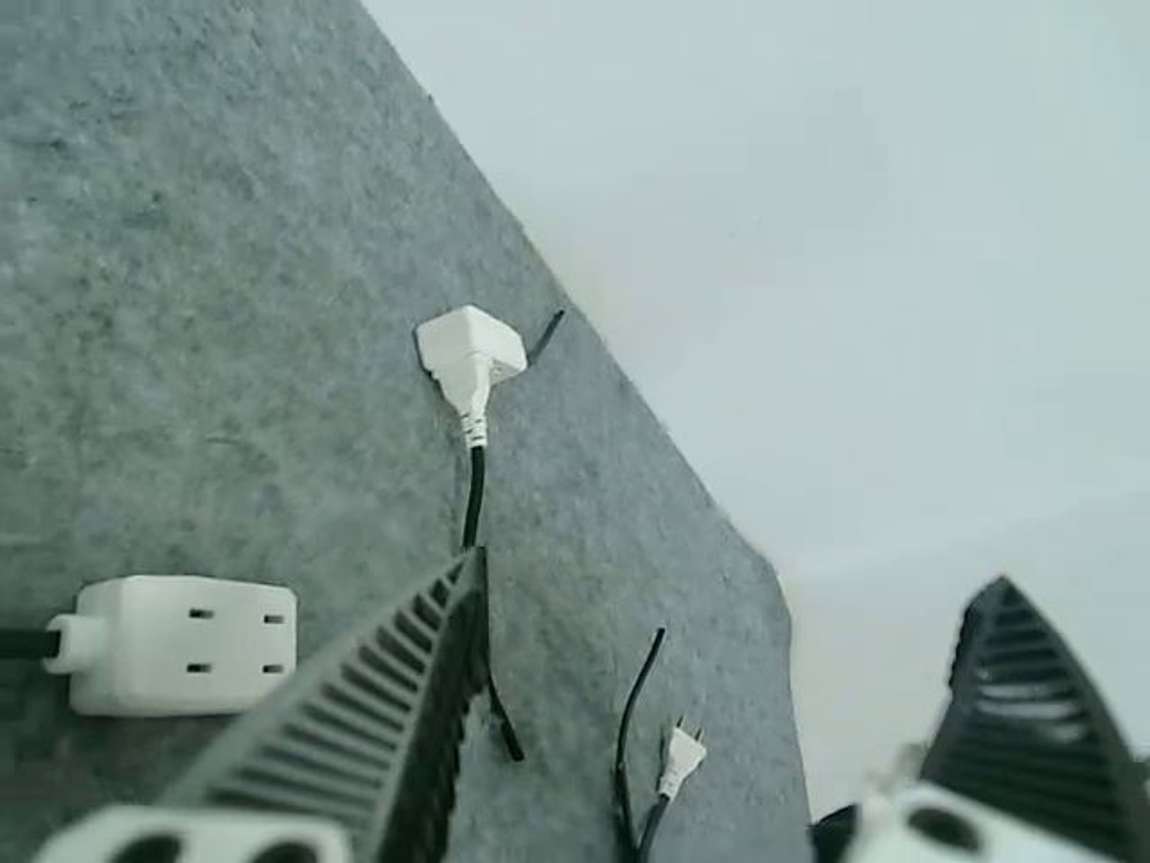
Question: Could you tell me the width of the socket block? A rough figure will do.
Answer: 29mm

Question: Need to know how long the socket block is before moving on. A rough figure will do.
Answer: 54mm

